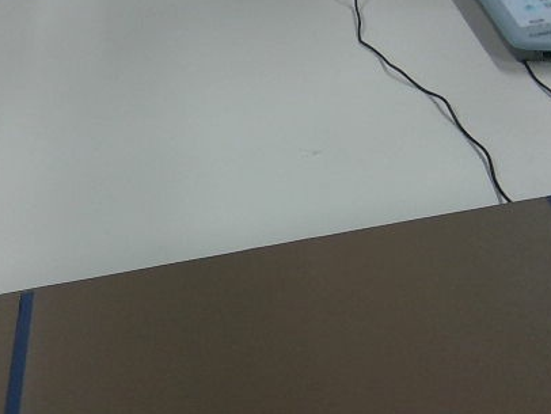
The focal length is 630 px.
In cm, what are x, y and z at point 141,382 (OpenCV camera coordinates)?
(-8.6, 11.3, 41.0)

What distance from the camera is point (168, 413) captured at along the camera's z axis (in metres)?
0.394

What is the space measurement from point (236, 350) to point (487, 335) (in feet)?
0.536

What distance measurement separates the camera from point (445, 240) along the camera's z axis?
1.501 ft

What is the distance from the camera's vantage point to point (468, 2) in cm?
84.3

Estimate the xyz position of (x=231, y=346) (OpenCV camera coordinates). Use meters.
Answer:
(-0.029, 0.093, 0.420)

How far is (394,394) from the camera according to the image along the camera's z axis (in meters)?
0.386

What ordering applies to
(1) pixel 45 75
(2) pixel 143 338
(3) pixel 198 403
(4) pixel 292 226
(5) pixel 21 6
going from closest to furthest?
(3) pixel 198 403 < (2) pixel 143 338 < (4) pixel 292 226 < (1) pixel 45 75 < (5) pixel 21 6

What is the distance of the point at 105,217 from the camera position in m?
0.646

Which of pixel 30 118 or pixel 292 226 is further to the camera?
pixel 30 118

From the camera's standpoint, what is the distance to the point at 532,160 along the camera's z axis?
0.643 m

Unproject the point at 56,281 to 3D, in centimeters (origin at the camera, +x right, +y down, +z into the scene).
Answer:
(-20.6, 7.0, 59.9)

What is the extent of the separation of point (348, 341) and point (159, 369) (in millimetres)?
125

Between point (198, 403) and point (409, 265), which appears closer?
point (198, 403)

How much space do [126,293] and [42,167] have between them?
1.021 feet

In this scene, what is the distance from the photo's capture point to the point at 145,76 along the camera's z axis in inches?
31.67

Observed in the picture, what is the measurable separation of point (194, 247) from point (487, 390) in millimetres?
317

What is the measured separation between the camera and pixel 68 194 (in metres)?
0.674

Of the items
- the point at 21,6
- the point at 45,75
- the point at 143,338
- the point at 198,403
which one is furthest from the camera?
the point at 21,6

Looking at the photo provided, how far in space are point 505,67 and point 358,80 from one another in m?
0.174

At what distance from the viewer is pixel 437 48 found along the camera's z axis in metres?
0.783

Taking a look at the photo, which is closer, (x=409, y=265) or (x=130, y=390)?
(x=130, y=390)

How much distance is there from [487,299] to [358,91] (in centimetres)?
37.9
